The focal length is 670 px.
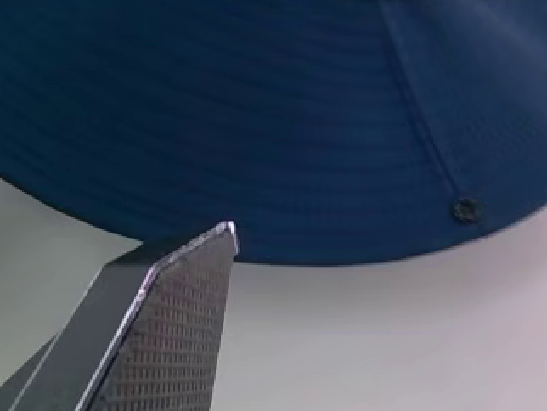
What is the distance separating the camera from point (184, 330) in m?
0.082

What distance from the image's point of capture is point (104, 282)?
77mm

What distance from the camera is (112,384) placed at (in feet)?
0.214

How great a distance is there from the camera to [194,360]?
85 millimetres

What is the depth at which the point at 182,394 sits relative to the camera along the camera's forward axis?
0.264 feet
